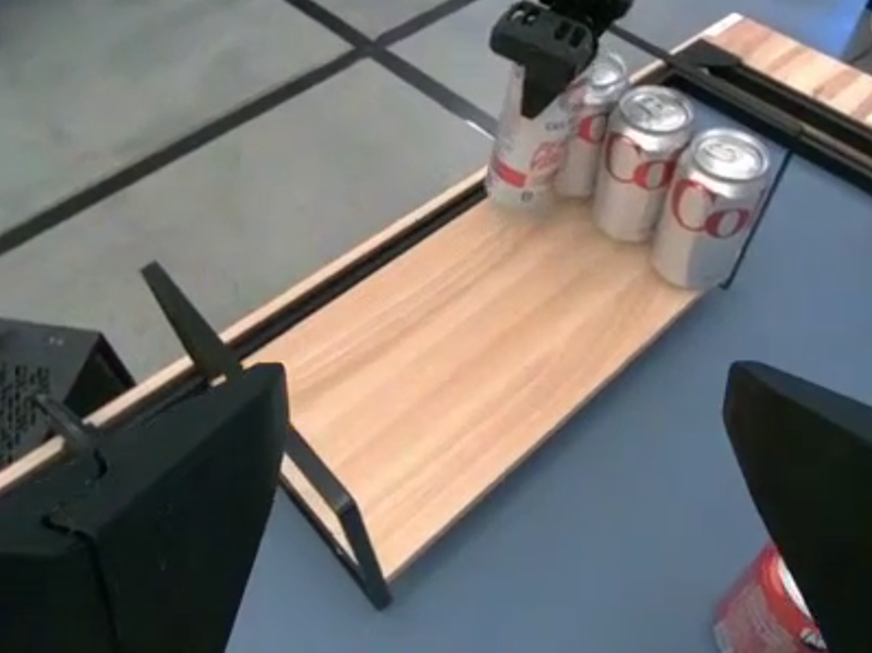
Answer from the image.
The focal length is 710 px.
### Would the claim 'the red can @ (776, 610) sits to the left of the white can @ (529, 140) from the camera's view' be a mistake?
Yes

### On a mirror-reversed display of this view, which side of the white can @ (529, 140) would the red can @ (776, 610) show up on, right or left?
Left

